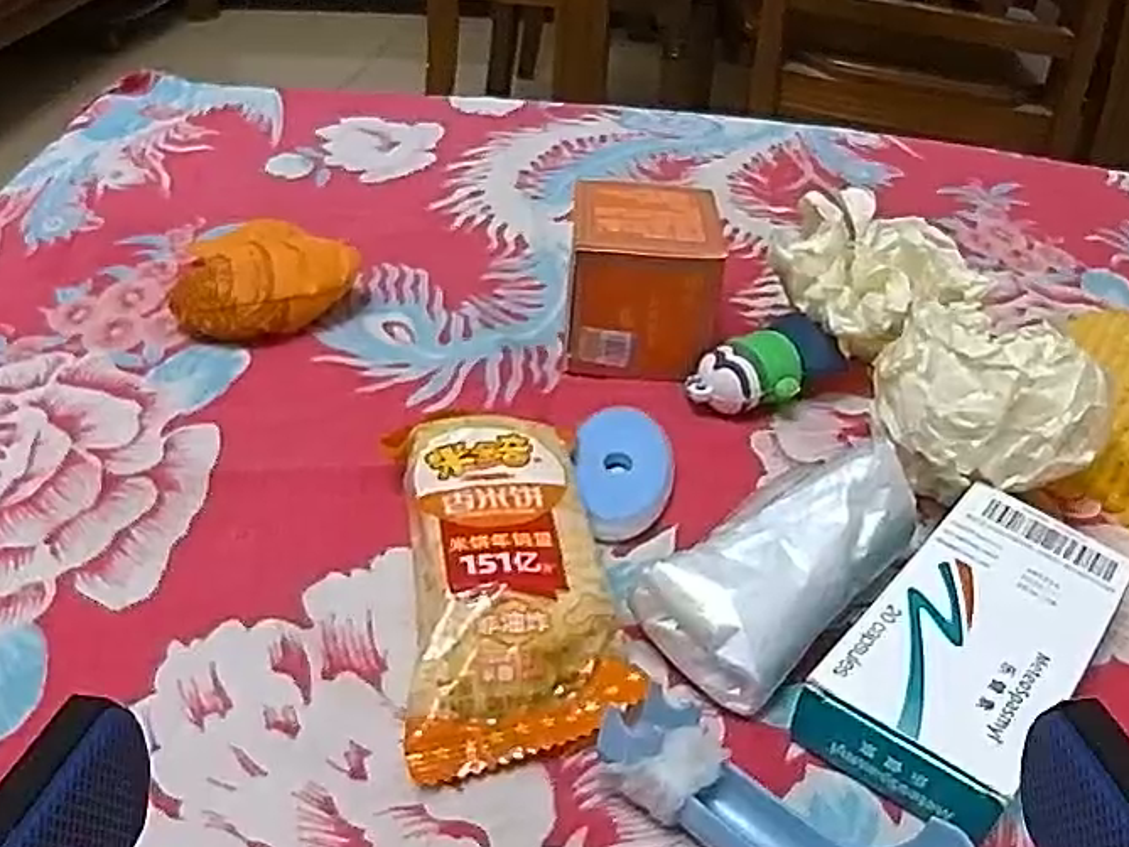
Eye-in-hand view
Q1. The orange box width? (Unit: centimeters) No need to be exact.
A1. 4 cm

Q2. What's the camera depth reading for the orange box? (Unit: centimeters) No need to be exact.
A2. 30 cm

